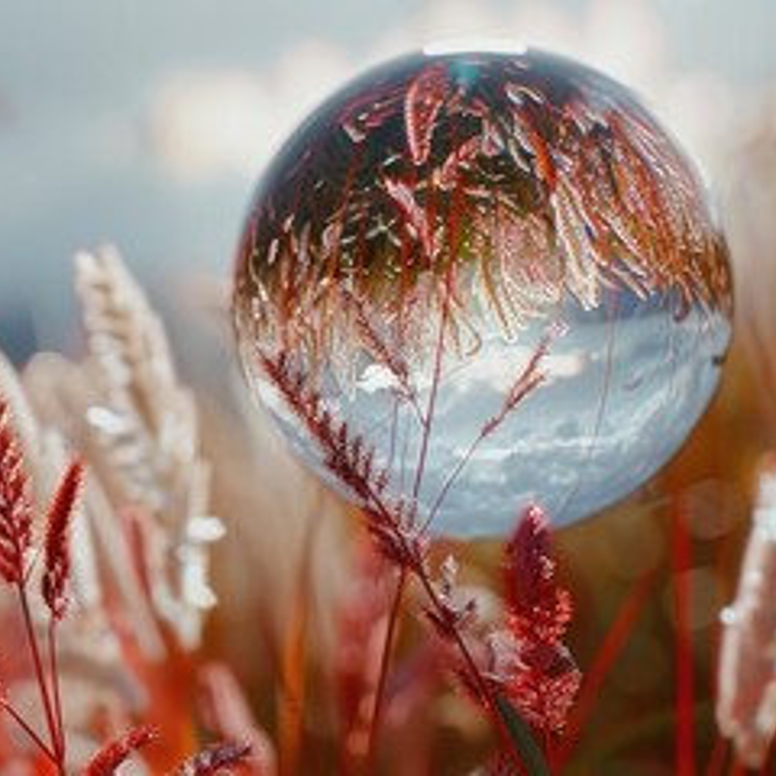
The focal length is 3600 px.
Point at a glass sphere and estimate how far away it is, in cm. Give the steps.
Location: (486, 282)
Edge pixels: (279, 153), (700, 412)
Span in the image = sqrt((700 - 279)^2 + (412 - 153)^2) = 494 px
Physical span ≈ 8.2 cm
Depth = focal length * physical span / span in the image = 3600 * 8.2 / 494 = 59.8 cm
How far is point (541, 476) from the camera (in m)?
0.622
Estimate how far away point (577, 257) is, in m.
0.586
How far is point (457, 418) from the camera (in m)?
0.597
